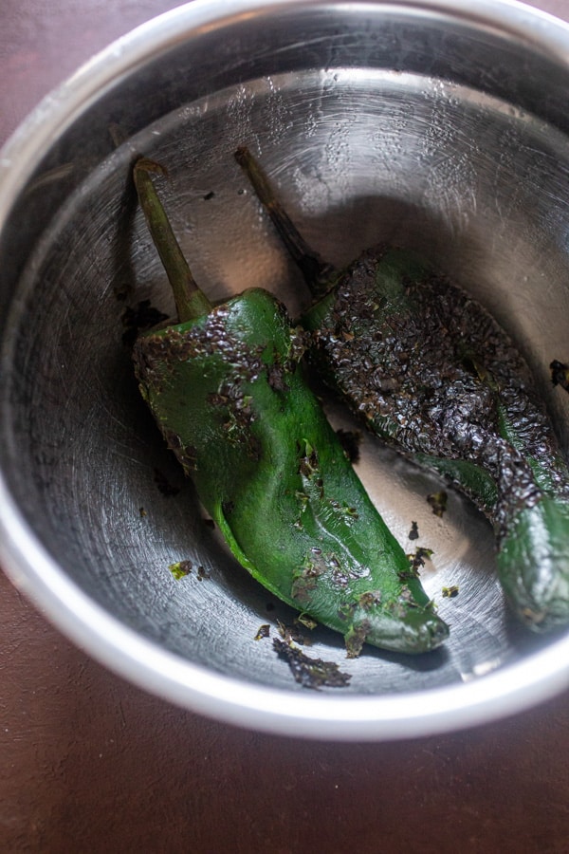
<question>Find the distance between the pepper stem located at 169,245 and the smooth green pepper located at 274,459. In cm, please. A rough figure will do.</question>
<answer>7</answer>
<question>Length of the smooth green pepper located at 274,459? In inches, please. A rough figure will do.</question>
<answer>6</answer>
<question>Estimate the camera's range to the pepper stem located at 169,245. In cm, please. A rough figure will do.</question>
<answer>29</answer>
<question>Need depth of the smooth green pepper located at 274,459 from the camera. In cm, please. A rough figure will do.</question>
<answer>29</answer>
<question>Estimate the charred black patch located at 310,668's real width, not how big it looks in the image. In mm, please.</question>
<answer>8</answer>
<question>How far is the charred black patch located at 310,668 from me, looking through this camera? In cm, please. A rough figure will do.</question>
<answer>28</answer>
